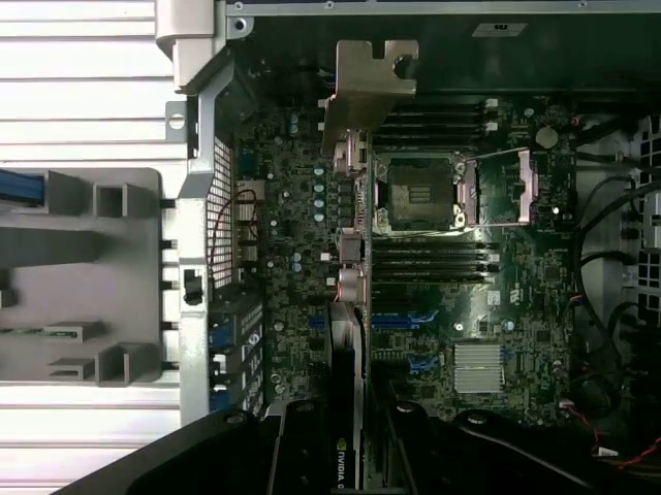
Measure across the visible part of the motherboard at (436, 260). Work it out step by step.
Actual size ≈ 28.9 cm
Opposite edges: (254, 260), (569, 260)
Size in pixels = 569 − 254 = 315 px
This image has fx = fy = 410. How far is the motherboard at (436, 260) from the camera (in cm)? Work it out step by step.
Depth = focal length × actual size / size in pixels = 410 × 28.9 / 315 = 37.6 cm
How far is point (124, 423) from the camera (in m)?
0.400
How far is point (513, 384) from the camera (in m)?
0.375
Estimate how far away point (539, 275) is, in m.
0.372
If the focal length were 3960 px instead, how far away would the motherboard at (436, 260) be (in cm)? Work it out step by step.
Depth = focal length × actual size / size in pixels = 3960 × 28.9 / 315 = 363.3 cm
